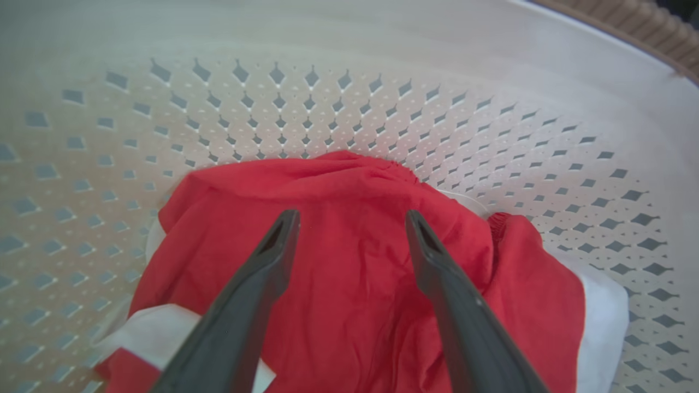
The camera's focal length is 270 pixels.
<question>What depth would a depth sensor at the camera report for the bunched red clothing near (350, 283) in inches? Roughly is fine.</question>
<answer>The estimated depth of the bunched red clothing near (350, 283) from the camera is 6 inches.</answer>
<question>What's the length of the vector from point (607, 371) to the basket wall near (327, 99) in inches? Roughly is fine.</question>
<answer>Taking depth into account, point (607, 371) and the basket wall near (327, 99) are 7 inches apart.</answer>
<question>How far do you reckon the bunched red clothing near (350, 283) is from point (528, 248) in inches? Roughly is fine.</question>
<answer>The Euclidean distance from the bunched red clothing near (350, 283) to point (528, 248) measures 4 inches.</answer>
